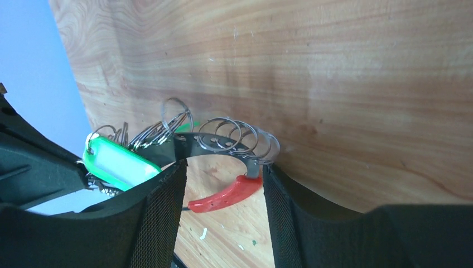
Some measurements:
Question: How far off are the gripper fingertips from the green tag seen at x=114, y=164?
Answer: About 6.2 centimeters

